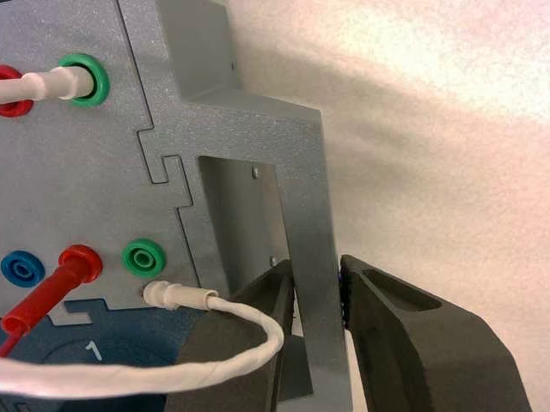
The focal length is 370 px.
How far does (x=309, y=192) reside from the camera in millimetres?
112

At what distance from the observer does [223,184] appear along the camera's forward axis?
0.127 metres

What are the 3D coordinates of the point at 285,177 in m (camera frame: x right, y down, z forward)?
(0.003, -0.009, 0.111)

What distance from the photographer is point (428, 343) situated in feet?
0.235

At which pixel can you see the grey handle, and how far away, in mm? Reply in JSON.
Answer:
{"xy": [304, 207], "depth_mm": 114}

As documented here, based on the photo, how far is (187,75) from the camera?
0.364ft

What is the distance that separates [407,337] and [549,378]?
220mm

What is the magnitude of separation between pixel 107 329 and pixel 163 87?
97 mm

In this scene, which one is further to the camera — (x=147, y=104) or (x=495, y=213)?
(x=495, y=213)

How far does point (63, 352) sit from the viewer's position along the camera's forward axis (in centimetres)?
15.2

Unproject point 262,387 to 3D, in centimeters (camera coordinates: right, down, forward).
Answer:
(-0.2, 3.4, 6.9)

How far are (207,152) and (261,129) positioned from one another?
0.059ft

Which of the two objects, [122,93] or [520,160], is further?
[520,160]

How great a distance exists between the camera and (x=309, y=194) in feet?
0.368

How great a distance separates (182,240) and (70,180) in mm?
41

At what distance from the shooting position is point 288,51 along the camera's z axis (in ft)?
0.534

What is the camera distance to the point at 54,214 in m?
0.127

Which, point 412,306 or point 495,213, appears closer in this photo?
point 412,306
